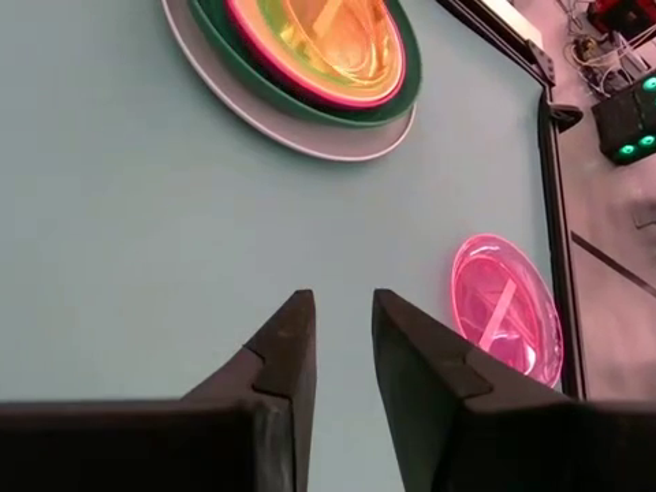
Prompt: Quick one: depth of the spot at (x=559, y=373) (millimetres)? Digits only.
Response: 457

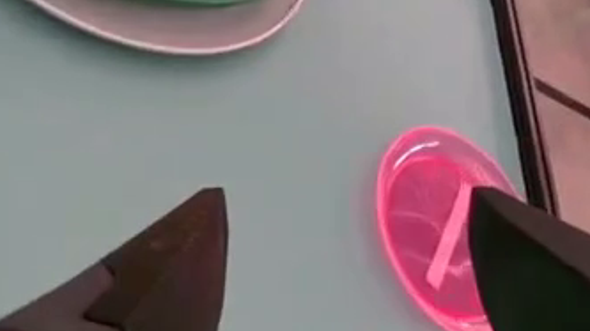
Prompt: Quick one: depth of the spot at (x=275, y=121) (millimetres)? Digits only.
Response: 368

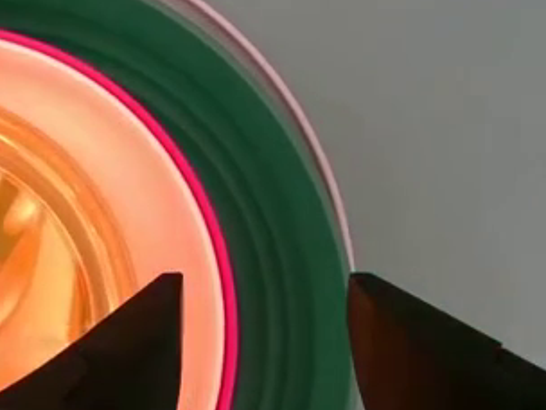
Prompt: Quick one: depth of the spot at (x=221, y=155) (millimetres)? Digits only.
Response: 188

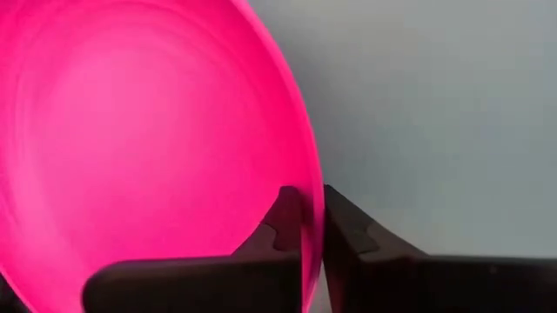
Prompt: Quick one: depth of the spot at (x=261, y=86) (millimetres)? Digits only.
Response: 111

